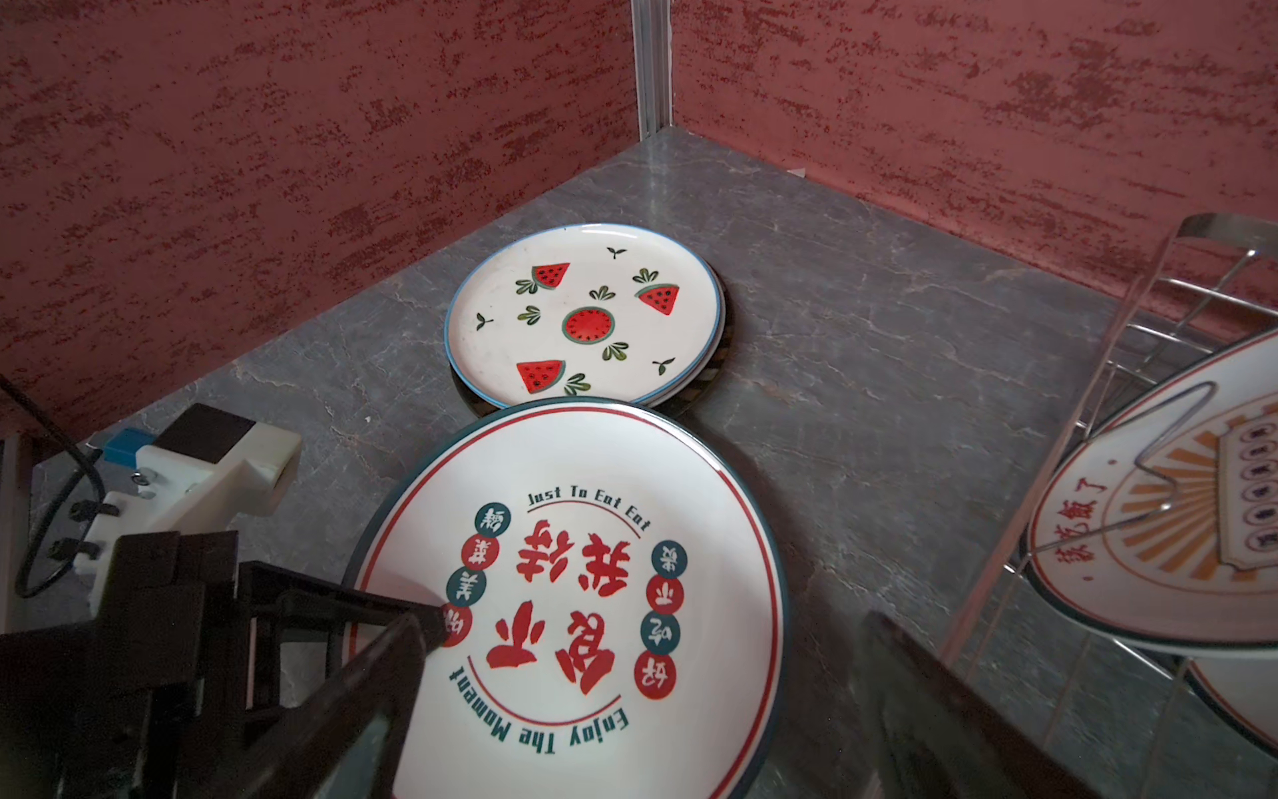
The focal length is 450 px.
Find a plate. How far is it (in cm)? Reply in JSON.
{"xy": [583, 536], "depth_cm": 23.8}
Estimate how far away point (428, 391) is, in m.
0.362
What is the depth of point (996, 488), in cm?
27.2
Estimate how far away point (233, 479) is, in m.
0.193
